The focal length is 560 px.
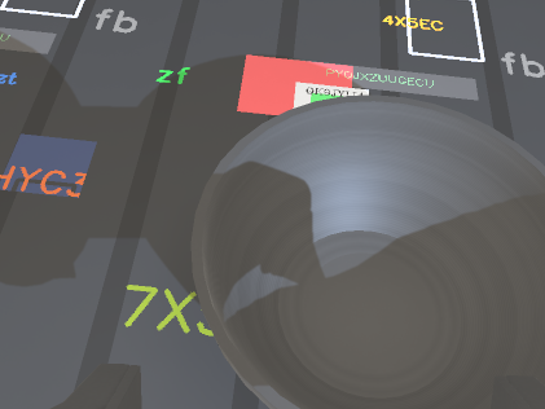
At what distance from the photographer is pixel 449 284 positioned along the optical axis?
8.02 inches

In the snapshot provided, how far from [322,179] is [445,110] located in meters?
0.05

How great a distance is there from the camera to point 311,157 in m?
0.20

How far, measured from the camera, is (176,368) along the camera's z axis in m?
0.18

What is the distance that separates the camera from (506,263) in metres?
0.19

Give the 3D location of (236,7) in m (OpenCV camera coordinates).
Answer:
(-0.019, -0.102, 0.298)

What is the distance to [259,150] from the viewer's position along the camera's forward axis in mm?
187

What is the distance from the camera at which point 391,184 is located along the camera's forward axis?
21.2 centimetres

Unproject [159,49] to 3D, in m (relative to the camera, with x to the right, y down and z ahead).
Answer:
(-0.054, -0.074, 0.276)

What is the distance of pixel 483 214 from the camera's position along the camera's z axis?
200 mm

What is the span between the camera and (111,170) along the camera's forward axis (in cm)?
23.2

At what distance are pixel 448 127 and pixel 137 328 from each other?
0.420 feet
